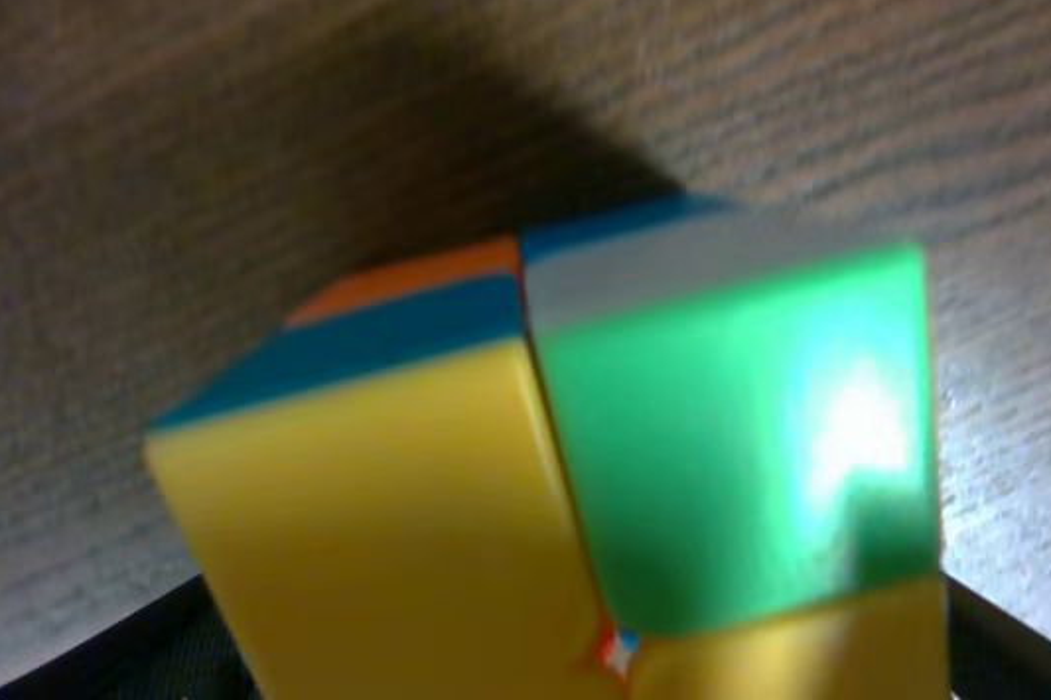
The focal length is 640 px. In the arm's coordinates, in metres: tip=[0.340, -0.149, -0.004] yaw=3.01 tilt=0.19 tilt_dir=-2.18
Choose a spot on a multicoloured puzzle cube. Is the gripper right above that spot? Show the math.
Multicoloured puzzle cube: pixel (553, 476)
Going straight down, the gripper lands at: (550, 560)
Offset right in the image ~ -0.003 m
Offset up in the image ~ 0.039 m
Image right, in the arm's axes = (cos(yaw), sin(yaw)) = (cos(3.01), sin(3.01)) = (-0.991, 0.131)
Image up, in the arm's axes = (-sin(yaw), cos(yaw)) = (-0.131, -0.991)
Move = offset right * image right + offset up * image up = -0.003 * (-0.991, 0.131) + 0.039 * (-0.131, -0.991) = (-0.002, -0.039) m
New position = tip + move = (0.340, -0.149) + (-0.002, -0.039) = (0.338, -0.188) m
Distance to move = sqrt((-0.002)**2 + (-0.039)**2) = 0.039 m
Lined up (within 0.02 m)? 0.039 >= 0.02, so no
